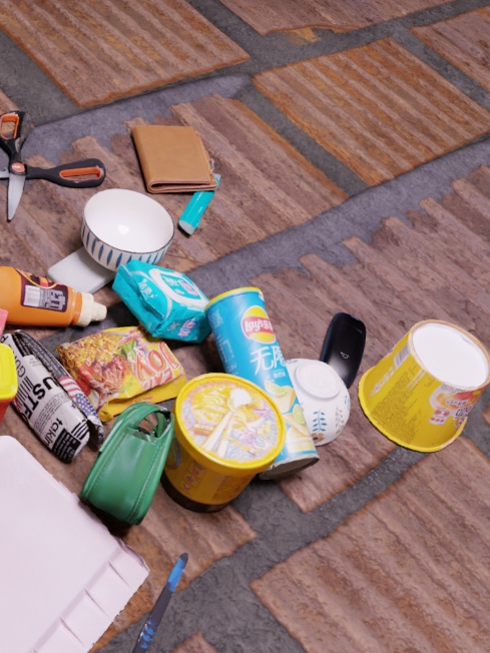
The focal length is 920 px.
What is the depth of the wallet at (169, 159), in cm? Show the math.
Edge pixels: (138, 158), (210, 159)
Actual size across the view: about 10.6 cm
Size in pixels = sqrt((210 - 138)^2 + (159 - 158)^2) = 72 px
Distance = focal length * actual size / size in pixels = 920 * 10.6 / 72 = 135.4 cm
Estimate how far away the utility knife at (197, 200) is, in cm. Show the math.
Edge pixels: (216, 173), (185, 234)
Actual size across the view: about 9.7 cm
Size in pixels = sqrt((216 - 185)^2 + (234 - 173)^2) = 68 px
Distance = focal length * actual size / size in pixels = 920 * 9.7 / 68 = 131.2 cm
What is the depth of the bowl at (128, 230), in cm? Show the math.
Edge pixels: (81, 229), (174, 229)
Actual size across the view: about 11.7 cm
Size in pixels = 174 - 81 = 93 px
Distance = focal length * actual size / size in pixels = 920 * 11.7 / 93 = 115.7 cm
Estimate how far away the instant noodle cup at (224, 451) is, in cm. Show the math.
Edge pixels: (217, 373), (217, 509)
Actual size across the view: about 14.5 cm
Size in pixels = 509 - 373 = 136 px
Distance = focal length * actual size / size in pixels = 920 * 14.5 / 136 = 98.1 cm
